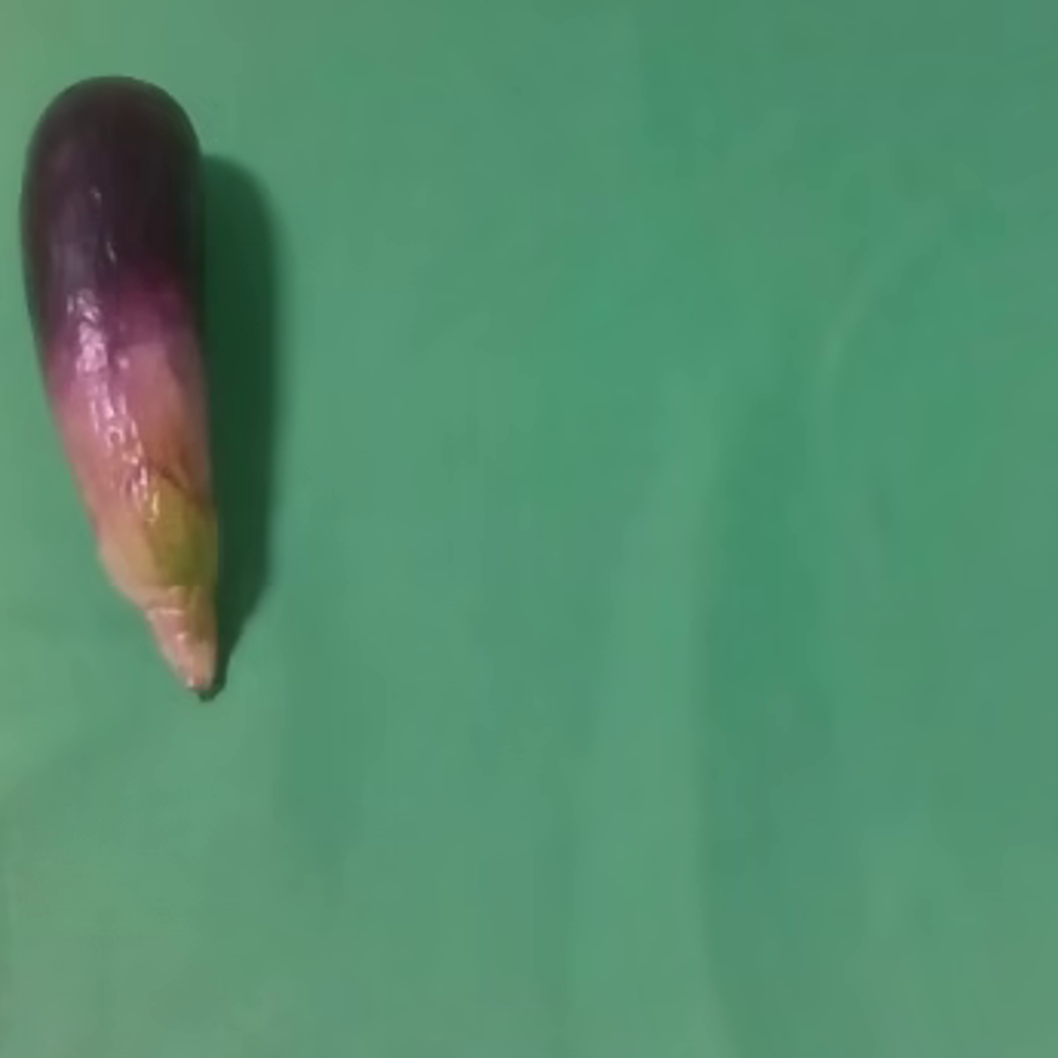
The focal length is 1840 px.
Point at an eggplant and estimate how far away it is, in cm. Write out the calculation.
Position in the image: (108, 210)
Opposite edges: (47, 389), (203, 382)
Size in the image = √((203 − 47)² + (389 − 382)²) = 156 px
Physical size ≈ 3.5 cm
Depth = focal length × physical size ÷ size in the image = 1840 × 3.5 ÷ 156 = 41.3 cm
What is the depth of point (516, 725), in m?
0.403
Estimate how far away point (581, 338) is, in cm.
47.8
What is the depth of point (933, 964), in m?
0.365
